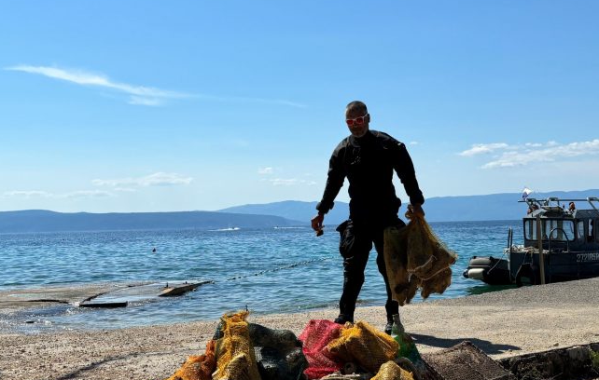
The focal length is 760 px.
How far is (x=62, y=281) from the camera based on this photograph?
28.8 metres

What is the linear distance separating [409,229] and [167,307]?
11.4 metres

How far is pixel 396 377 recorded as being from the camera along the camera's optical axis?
13.4ft

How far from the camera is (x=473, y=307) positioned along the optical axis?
30.4 feet

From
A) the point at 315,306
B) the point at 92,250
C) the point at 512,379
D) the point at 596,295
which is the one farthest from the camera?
the point at 92,250

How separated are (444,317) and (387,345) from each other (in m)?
3.94

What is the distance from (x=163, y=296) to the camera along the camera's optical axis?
19.7m

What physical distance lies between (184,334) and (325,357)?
12.1ft

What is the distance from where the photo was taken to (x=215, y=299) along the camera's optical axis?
19131 mm

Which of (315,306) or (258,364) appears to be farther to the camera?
(315,306)

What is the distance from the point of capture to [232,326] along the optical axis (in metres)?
4.31

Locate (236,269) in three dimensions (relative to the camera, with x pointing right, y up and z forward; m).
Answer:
(-2.72, -3.52, 33.37)

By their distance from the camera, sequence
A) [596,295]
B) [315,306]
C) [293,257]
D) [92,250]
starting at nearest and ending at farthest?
[596,295]
[315,306]
[293,257]
[92,250]

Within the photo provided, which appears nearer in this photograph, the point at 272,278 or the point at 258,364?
the point at 258,364

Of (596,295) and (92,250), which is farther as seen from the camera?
(92,250)

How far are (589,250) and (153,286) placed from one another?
13.8 m

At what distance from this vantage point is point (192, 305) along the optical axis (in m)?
17.5

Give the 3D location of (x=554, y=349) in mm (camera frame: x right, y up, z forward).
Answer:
(2115, -1325, 6034)

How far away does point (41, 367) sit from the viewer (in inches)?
245

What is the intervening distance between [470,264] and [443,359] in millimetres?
21753

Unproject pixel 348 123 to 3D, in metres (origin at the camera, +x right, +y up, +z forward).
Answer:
(0.43, 0.57, 6.63)

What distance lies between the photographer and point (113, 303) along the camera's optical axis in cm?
1769

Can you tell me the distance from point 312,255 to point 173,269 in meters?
18.6
